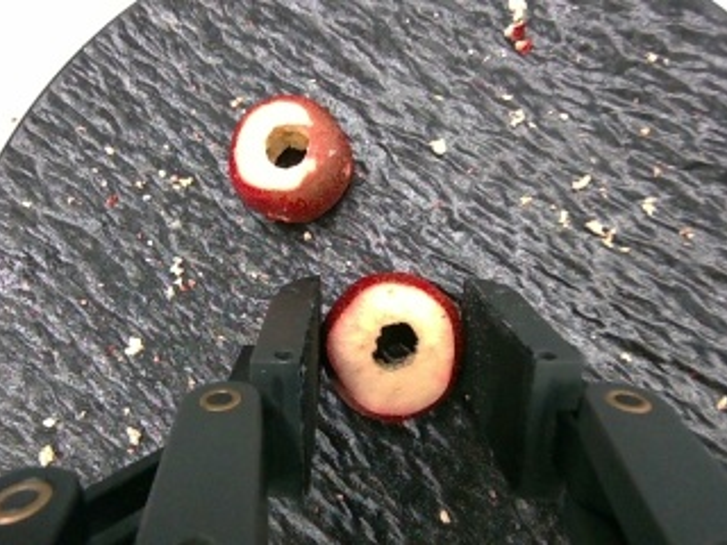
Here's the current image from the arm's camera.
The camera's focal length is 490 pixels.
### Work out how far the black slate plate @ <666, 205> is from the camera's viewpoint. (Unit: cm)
11.0

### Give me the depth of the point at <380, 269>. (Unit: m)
0.123

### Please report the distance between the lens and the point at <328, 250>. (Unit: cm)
12.5

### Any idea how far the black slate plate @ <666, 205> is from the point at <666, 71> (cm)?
3.0

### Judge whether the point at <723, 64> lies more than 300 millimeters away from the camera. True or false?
false

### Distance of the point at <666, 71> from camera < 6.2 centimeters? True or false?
false

